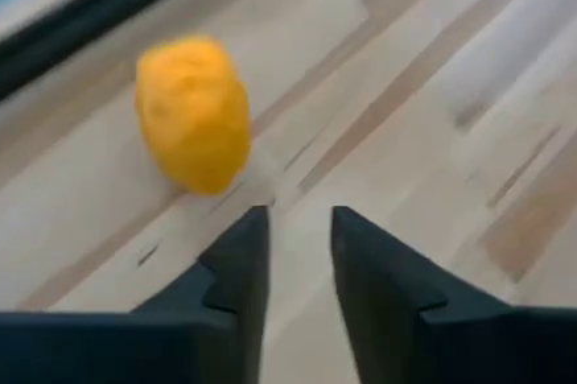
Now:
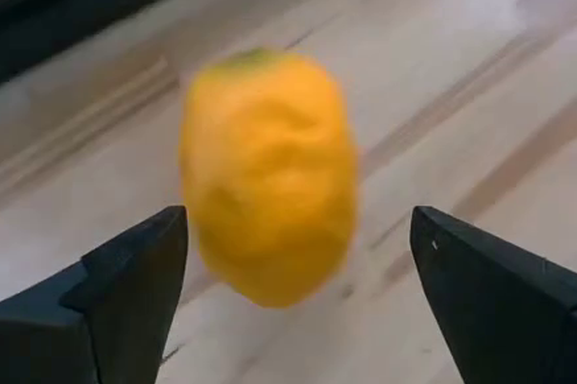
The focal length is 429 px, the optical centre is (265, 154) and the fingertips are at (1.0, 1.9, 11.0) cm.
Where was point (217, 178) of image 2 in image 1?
[155, 100]
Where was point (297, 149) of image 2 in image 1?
[199, 78]
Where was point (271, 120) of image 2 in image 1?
[182, 65]
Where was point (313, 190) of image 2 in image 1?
[212, 98]
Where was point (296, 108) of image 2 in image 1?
[197, 58]
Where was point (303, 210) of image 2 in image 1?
[207, 111]
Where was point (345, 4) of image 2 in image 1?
[241, 15]
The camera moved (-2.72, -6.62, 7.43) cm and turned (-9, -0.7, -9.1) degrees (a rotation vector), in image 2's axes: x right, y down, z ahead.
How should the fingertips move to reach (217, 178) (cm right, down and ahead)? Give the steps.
Same point in image 1: (155, 100)
Lens distortion: small
Without the rotation = (155, 100) rotated by (9, 0.7, 9.1) degrees = (172, 13)
Shift in y = 13 − 178 = -165 px
Pixels from centre = 13 − 154 = -141 px
Depth = (focal length × move down − pixels from centre × move ahead) ÷ shift = (429 × (-6.62) − (-141) × 7.43) ÷ (-165) = (-2839.98 − (-1047.63)) ÷ (-165) = -1792.35 ÷ (-165) = 10.9 cm
Right of the camera = (x − centre x) × depth ÷ focal length = (217 − 265) × 10.9 ÷ 429 = -1.2 cm
Down from the camera = (y − centre y) × depth ÷ focal length = (178 − 154) × 10.9 ÷ 429 = 0.6 cm
From the fingertips = (right, down, depth) − fingertips = (-1.2, 0.6, 10.9) − (1.0, 1.9, 11.0) = (-2.2, -1.3, -0.1) cm
Would the fingertips close on that exact spot? maybe
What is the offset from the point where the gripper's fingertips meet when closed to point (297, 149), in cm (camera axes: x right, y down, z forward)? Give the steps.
Same point in image 1: (199, 78)
Lens distortion: small
Without the rotation = (199, 78) rotated by (9, 0.7, 9.1) degrees = (220, -3)
Shift in y = -3 − 149 = -152 px
Pixels from centre = -3 − 154 = -157 px
Depth = (focal length × move down − pixels from centre × move ahead) ÷ shift = (429 × (-6.62) − (-157) × 7.43) ÷ (-152) = (-2839.98 − (-1166.51)) ÷ (-152) = -1673.47 ÷ (-152) = 11.0 cm
Right of the camera = (x − centre x) × depth ÷ focal length = (297 − 265) × 11.0 ÷ 429 = 0.8 cm
Down from the camera = (y − centre y) × depth ÷ focal length = (149 − 154) × 11.0 ÷ 429 = -0.1 cm
From the fingertips = (right, down, depth) − fingertips = (0.8, -0.1, 11.0) − (1.0, 1.9, 11.0) = (-0.2, -2.0, 0.0) cm
Would the fingertips close on that exact spot? no
